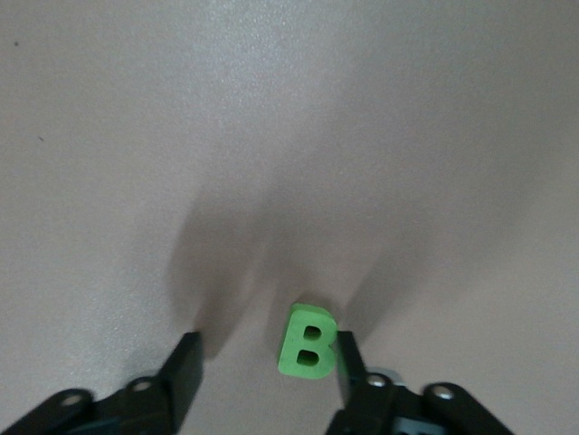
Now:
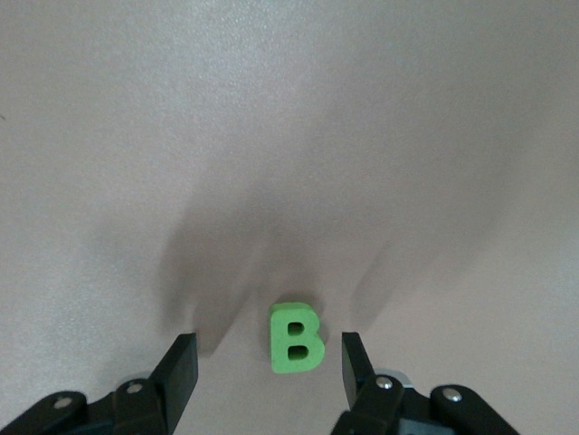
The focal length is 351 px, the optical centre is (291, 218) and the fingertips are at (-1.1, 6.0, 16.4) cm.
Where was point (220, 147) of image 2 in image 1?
[246, 149]
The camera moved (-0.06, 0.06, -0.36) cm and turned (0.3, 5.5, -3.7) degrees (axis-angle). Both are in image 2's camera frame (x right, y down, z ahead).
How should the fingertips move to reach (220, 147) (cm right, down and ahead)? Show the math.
In image 1: (246, 149)
Lens distortion: small
Without the rotation = (246, 149) rotated by (-0.3, -5.5, 3.7) degrees = (216, 146)
Parallax in x = 216 - 220 = -4 px, too small to triangulate
Depth ≈ 14.8 cm
Right of the camera = (x - centre x) · depth / focal length = (220 - 291) · 14.8 / 351 = -3.0 cm
Down from the camera = (y - centre y) · depth / focal length = (147 - 218) · 14.8 / 351 = -3.0 cm
Offset = (right, down, depth) - fingertips = (-3.0, -3.0, 14.8) - (-1.1, 6.0, 16.4) = (-1.9, -9.0, -1.6) cm
Would the fingertips close on that exact spot? no
